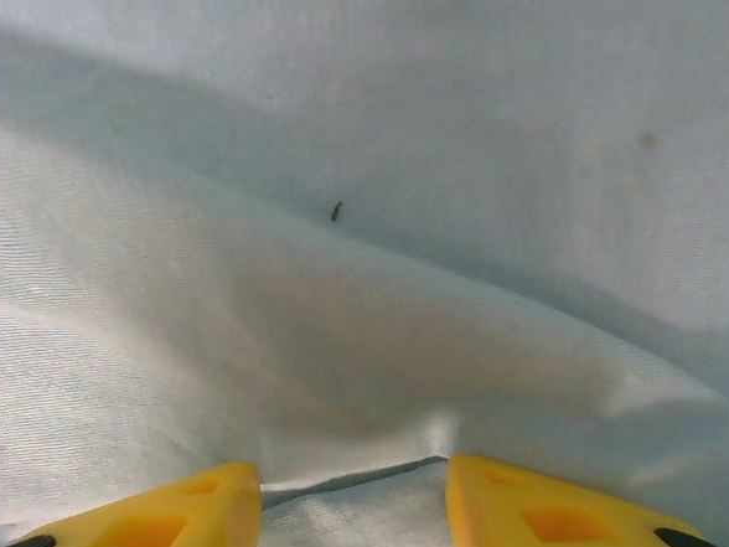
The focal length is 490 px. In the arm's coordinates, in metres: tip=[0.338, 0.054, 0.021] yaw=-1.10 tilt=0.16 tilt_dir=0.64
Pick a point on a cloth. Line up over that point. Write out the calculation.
Cloth: at (346, 509)
Where the gripper would land: (353, 454)
Offset right in the image ≈ -0.002 m
Offset up in the image ≈ -0.015 m
Image right, in the arm's axes = (cos(yaw), sin(yaw)) = (cos(-1.10), sin(-1.10)) = (0.454, -0.891)
Image up, in the arm's axes = (-sin(yaw), cos(yaw)) = (0.891, 0.454)
Move = offset right × image right + offset up × image up = -0.002 × (0.454, -0.891) + (-0.015) × (0.891, 0.454) = (-0.014, -0.005) m
Goal = tip + move = (0.338, 0.054) + (-0.014, -0.005) = (0.324, 0.049) m
Length of the move = √((-0.014)² + (-0.005)²) = 0.015 m
Already lined up (within 0.02 m)? 0.015 < 0.02, so yes
